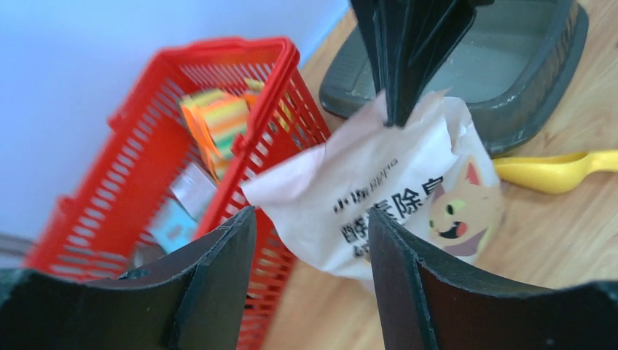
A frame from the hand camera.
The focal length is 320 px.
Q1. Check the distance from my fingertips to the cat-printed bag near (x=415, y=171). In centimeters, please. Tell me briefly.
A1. 11.5 centimetres from the fingertips.

